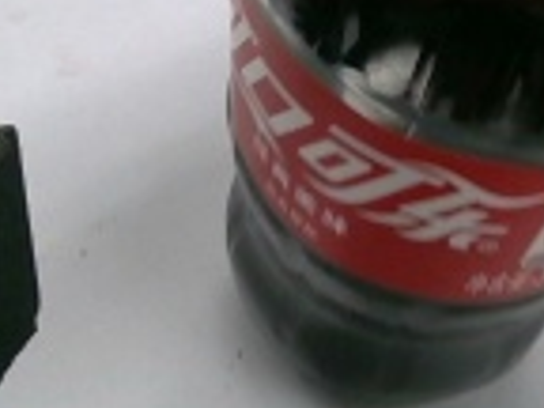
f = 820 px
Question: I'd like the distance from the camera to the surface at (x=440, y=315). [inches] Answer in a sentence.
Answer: The distance between the lens and the surface at (x=440, y=315) is 4 inches.

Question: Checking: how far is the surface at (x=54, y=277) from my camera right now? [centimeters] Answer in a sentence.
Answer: The distance between the lens and the surface at (x=54, y=277) is 17 centimeters.

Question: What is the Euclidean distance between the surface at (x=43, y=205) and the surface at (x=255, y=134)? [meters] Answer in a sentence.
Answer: A straight line from the surface at (x=43, y=205) to the surface at (x=255, y=134) would be 0.09 meters long.

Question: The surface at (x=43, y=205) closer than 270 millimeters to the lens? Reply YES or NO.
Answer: YES

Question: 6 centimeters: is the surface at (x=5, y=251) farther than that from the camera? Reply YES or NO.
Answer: YES

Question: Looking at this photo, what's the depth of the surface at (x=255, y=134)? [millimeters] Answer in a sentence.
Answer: The surface at (x=255, y=134) lies at roughly 101 millimeters from the camera.

